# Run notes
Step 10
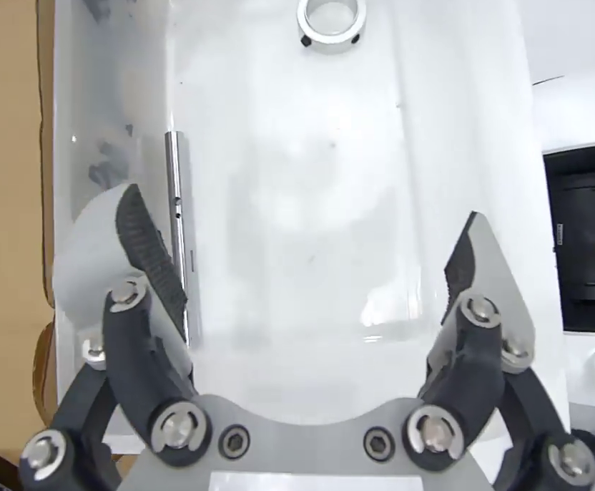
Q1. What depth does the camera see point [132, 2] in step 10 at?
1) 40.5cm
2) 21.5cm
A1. 2

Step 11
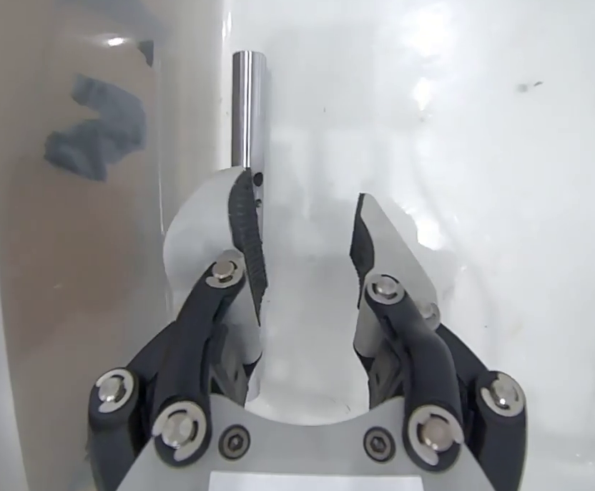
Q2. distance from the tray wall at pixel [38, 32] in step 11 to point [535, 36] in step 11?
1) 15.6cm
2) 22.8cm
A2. 1

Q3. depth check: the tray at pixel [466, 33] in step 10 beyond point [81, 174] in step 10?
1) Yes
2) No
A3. 1

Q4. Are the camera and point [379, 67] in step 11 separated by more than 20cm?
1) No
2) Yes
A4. 1

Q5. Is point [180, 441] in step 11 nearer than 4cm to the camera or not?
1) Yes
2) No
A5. 2

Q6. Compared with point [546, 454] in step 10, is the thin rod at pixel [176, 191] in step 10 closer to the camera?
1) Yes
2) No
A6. 2

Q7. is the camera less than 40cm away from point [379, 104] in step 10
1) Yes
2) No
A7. 1

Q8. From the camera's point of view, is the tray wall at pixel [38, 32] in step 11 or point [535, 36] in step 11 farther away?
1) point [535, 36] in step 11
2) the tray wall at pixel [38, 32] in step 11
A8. 1

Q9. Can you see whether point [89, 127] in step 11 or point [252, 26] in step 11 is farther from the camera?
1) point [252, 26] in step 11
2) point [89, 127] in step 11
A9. 1

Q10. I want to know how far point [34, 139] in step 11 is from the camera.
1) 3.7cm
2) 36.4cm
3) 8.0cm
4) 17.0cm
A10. 3

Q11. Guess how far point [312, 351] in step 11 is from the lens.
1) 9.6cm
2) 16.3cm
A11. 2

